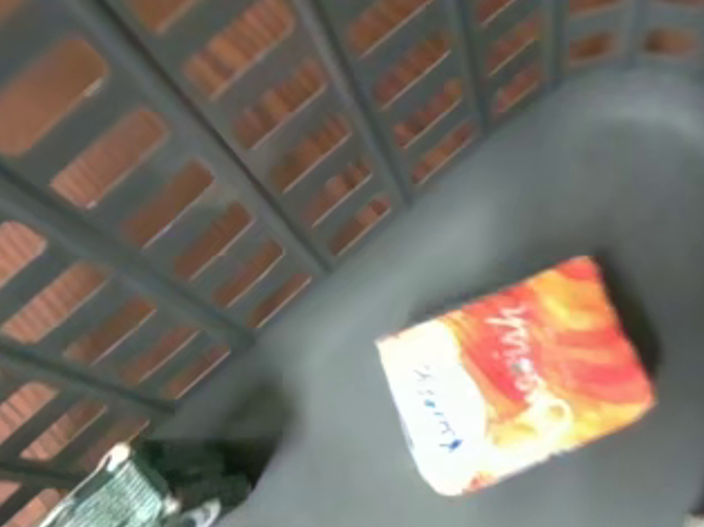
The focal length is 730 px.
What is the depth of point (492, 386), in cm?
22.3
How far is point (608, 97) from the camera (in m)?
0.255
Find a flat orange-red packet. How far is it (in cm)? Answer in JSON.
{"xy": [521, 373], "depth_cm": 22.2}
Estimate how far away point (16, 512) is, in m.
0.229
